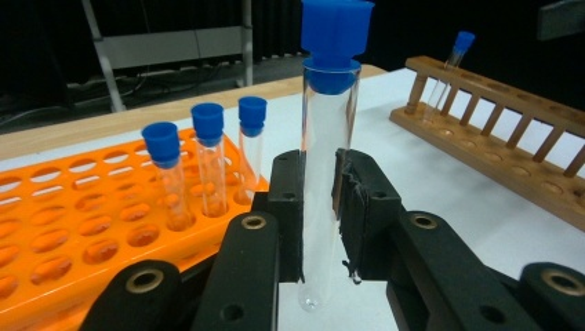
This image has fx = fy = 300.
Input: If I'm looking through this camera, how far away is the wooden rack @ 507,156? Report lengths in mm.
Output: It's roughly 336 mm from the lens.
Input: At what distance from the camera does pixel 64,66 appear? Report lengths in mm.
Output: Somewhere near 1673 mm.
Input: I need to know which is nearer the camera, pixel 387,221 or pixel 229,153.
Output: Pixel 387,221 sits closer.
Input: How far does the camera sit from pixel 284,145? Report lengths in mm.
Output: That's 347 mm.
Input: camera to pixel 395,91 distance pls
Report lengths in mm.
Output: 501 mm from the camera.
Input: From this vantage point, how far off is pixel 209,22? Report lengths in mm.
Output: Somewhere near 1913 mm.
Input: Could you tell me how far apart pixel 229,153 and the wooden rack @ 507,156 really are? Report lengths in mm.
Output: ~308 mm
Input: Pixel 119,116 is how far from the camera? Report lengths in mm.
Output: Depth: 411 mm.
